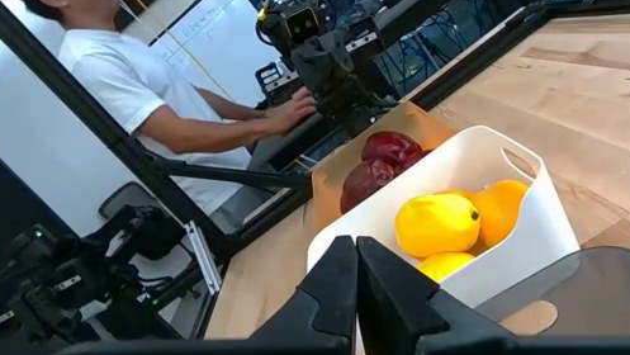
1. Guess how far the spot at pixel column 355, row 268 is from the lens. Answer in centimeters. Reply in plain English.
It's roughly 8.5 cm from the lens.
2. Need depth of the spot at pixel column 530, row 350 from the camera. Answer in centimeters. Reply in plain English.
Around 3.5 cm.
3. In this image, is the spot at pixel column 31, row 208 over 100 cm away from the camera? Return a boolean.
True
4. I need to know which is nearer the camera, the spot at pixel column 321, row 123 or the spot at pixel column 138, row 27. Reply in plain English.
The spot at pixel column 321, row 123 is nearer.
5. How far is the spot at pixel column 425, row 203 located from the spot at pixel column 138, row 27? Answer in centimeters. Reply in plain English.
Roughly 380.2 cm in a straight line.
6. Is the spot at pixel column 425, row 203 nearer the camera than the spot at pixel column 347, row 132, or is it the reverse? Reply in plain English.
The spot at pixel column 425, row 203 is in front.
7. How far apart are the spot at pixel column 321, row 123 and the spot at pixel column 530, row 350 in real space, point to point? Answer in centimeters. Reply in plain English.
Roughly 105.3 cm in a straight line.
